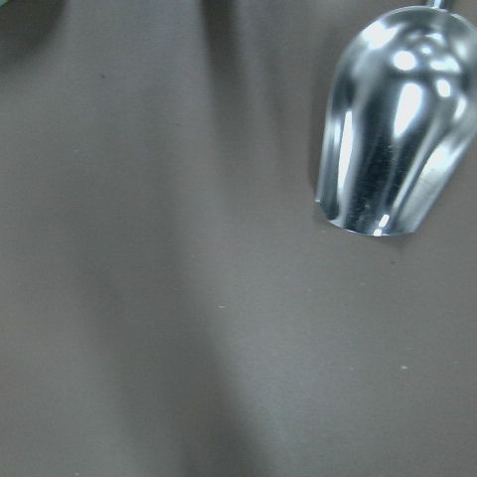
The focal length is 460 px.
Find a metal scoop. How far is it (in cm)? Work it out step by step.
Location: (411, 91)
Endpoints: (335, 79), (463, 153)
Size in the image = sqrt((463 - 335)**2 + (153 - 79)**2) = 148 px
Actual size ~ 9.9 cm
Distance from the camera = focal length * actual size / size in the image = 460 * 9.9 / 148 = 30.8 cm
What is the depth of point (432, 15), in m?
0.282
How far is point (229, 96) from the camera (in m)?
0.332
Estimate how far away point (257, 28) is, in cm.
32.7
